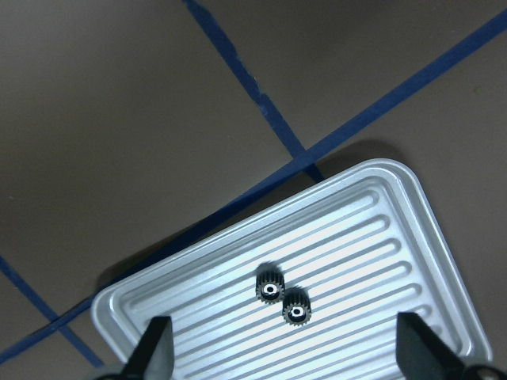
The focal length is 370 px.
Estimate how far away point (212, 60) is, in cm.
23.8
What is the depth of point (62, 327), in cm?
30.8
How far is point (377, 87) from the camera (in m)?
0.235
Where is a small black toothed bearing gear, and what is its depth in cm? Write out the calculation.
Position in the image: (296, 312)
Edge pixels: (296, 287), (296, 324)
Apparent span = 324 − 287 = 37 px
True span ≈ 2.7 cm
Distance from the camera = focal length × true span / apparent span = 370 × 2.7 / 37 = 27.0 cm
